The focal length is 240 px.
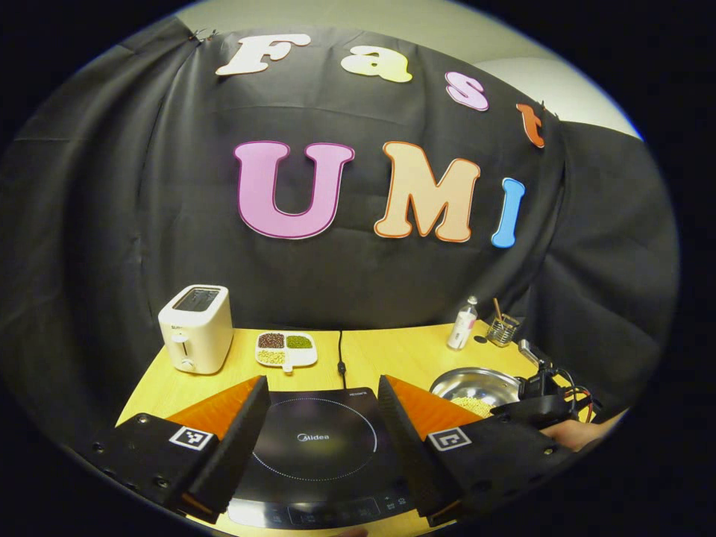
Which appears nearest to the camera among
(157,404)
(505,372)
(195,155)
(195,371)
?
(157,404)

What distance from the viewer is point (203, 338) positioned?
37.1cm

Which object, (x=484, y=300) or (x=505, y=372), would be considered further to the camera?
(x=484, y=300)

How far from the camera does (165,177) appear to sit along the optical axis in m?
0.444

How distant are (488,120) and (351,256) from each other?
0.735 metres

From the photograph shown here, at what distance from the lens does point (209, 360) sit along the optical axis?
1.276 ft

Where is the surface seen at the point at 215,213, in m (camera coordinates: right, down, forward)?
(-0.364, -0.165, 0.521)

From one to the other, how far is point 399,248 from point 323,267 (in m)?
0.218

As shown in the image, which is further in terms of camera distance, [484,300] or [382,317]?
[484,300]

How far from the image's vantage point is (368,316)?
715 millimetres

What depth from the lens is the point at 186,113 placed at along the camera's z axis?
0.396m

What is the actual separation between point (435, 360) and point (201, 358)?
580 millimetres

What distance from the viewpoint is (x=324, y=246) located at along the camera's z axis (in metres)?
0.608

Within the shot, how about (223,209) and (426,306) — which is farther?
(426,306)

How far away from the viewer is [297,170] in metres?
0.530

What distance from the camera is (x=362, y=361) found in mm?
563

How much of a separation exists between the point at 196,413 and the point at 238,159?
0.613 metres

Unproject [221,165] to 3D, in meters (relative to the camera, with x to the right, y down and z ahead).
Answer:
(-0.337, -0.307, 0.485)

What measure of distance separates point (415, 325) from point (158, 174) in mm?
964

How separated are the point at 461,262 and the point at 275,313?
603 millimetres

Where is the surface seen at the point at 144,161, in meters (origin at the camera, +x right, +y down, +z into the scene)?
(-0.591, -0.362, 0.402)

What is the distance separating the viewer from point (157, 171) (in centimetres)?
42.9

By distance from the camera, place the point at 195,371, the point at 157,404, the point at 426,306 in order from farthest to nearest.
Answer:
the point at 426,306, the point at 195,371, the point at 157,404
